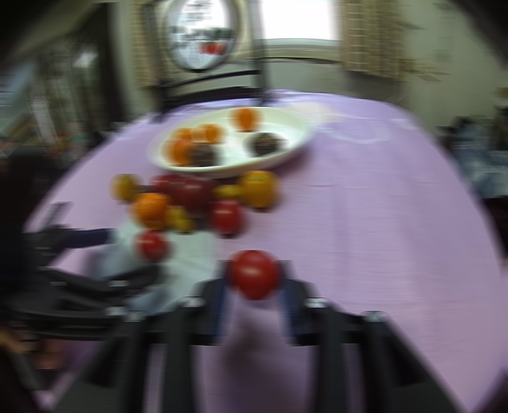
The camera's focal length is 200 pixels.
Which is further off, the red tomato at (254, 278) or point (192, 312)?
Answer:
The red tomato at (254, 278), by depth.
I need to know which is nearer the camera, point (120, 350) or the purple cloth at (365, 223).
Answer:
Point (120, 350) sits closer.
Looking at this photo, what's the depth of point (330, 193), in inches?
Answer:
Maybe 8 in.
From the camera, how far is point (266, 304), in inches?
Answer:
Its depth is about 5 in.
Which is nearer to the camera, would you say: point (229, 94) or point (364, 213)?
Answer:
Looks like point (364, 213).
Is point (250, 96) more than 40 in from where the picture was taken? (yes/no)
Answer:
No.
